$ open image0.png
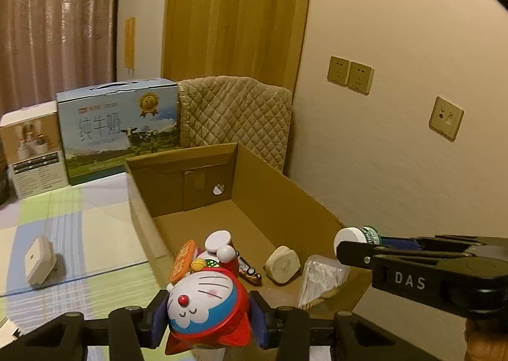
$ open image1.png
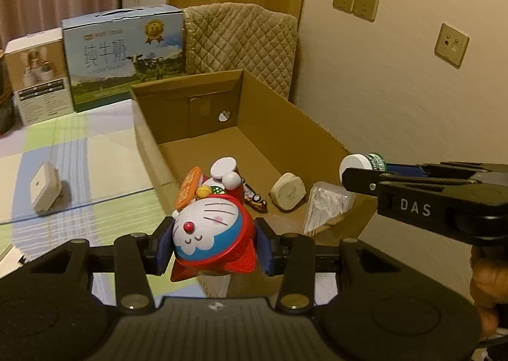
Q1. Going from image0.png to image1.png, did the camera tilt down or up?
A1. Down.

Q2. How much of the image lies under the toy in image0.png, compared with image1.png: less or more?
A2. Less.

